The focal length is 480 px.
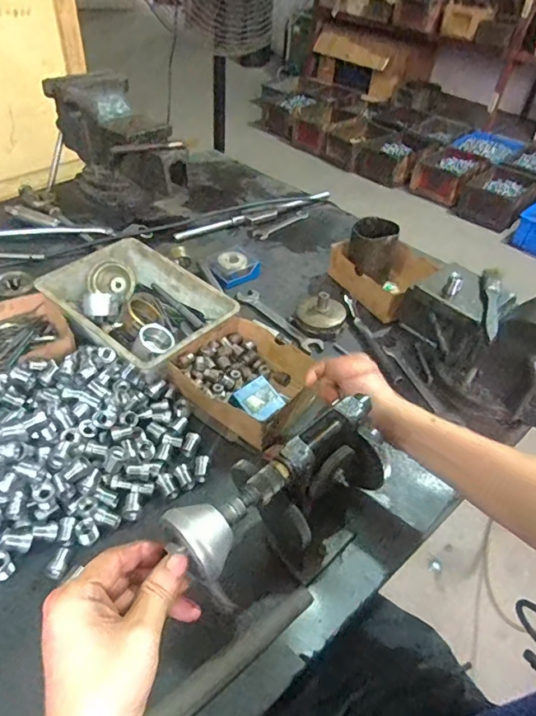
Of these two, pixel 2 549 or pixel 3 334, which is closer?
pixel 2 549

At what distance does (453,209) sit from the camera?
2478mm

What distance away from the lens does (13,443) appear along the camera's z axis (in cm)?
47.7

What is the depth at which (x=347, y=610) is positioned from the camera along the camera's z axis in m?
0.453

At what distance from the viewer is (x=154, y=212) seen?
3.245 ft

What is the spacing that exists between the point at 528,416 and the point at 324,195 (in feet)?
2.104

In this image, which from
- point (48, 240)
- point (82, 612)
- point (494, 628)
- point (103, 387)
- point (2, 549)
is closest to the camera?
point (82, 612)

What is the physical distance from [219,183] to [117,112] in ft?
0.841

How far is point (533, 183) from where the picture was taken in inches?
94.69

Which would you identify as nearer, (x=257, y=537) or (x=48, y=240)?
(x=257, y=537)

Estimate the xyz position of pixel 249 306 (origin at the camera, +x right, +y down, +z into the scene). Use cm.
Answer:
(-3.0, -8.3, 77.4)

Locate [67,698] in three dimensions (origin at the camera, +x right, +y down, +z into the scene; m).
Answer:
(-0.102, 0.172, 0.241)

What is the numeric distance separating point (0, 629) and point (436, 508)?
451 millimetres

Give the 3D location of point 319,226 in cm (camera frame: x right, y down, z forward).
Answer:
(10.4, -26.9, 98.9)

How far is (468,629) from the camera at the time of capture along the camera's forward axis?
1.003 metres

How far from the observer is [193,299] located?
27.96 inches

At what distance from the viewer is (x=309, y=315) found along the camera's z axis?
2.394ft

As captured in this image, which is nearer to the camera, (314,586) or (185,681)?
(185,681)

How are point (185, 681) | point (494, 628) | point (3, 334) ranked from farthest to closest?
point (494, 628) > point (3, 334) > point (185, 681)

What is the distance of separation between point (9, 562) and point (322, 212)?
2.759 ft

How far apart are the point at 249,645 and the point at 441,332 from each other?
1.470 ft

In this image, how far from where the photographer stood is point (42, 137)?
2.008m

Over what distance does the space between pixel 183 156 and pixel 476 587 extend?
3.593 ft
